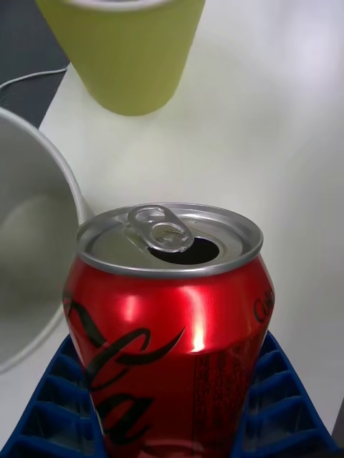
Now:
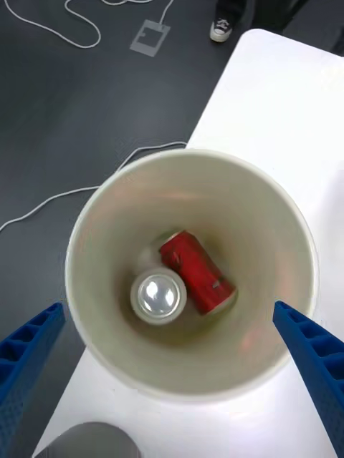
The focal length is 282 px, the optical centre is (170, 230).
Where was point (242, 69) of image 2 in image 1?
out of view
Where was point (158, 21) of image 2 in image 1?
out of view
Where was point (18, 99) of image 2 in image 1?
out of view
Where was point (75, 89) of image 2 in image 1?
out of view
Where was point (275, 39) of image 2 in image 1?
out of view
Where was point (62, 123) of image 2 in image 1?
out of view
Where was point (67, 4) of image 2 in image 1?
out of view
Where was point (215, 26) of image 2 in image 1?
out of view
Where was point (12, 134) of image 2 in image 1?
out of view
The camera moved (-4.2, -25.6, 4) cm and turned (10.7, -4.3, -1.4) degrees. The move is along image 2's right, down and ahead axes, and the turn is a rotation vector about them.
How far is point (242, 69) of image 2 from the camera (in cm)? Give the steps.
In image 1: out of view, so can't triangulate
Depth ≈ 58.0 cm
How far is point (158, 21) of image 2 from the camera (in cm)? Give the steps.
In image 1: out of view, so can't triangulate
Depth ≈ 164.4 cm
